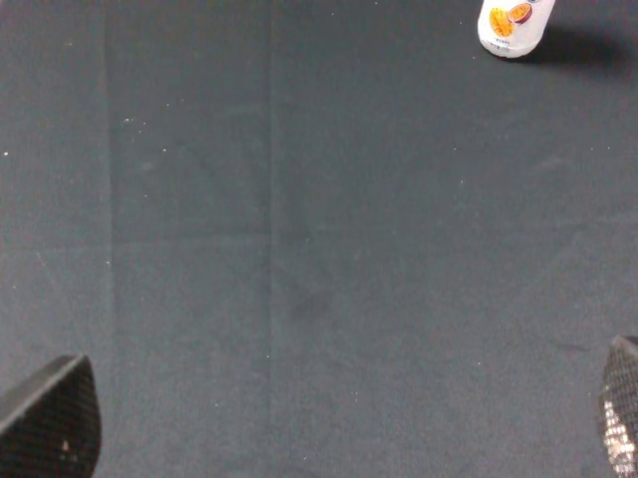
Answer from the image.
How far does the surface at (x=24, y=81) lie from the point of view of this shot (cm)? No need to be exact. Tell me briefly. The surface at (x=24, y=81) is at a depth of 46 centimetres.
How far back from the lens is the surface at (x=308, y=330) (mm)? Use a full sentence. The surface at (x=308, y=330) lies at roughly 359 millimetres from the camera.
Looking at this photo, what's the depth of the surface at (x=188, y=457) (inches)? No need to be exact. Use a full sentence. The camera is separated from the surface at (x=188, y=457) by 13 inches.
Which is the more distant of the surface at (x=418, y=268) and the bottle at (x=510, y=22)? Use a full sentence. For the surface at (x=418, y=268) versus the bottle at (x=510, y=22), the deeper object is the bottle at (x=510, y=22).
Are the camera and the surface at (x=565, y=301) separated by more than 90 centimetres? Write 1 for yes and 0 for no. 0
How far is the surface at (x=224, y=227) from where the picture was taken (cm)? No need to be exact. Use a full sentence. In camera coordinates, the surface at (x=224, y=227) has a depth of 39 centimetres.
